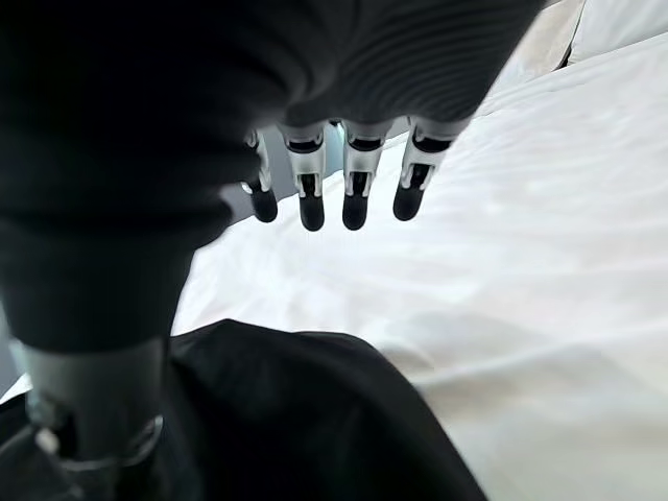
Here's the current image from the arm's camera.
Prompt: The spot at pixel (x=138, y=318) further away than the spot at pixel (x=631, y=389)? Reply YES or NO.
Response: NO

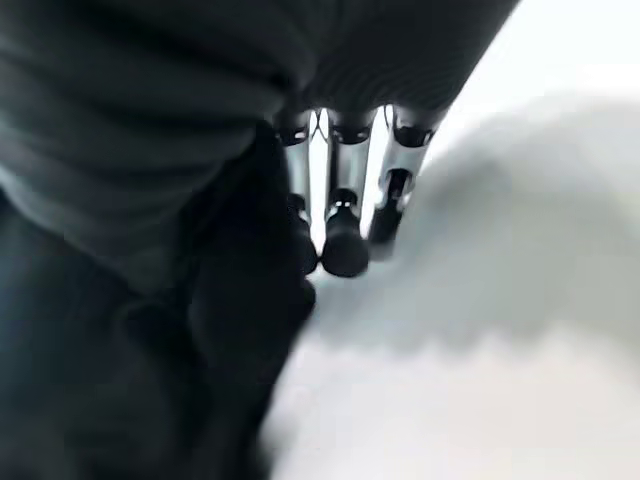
Prompt: The spot at pixel (x=569, y=200) further away than the spot at pixel (x=199, y=86)? Reply YES or NO.
Response: YES

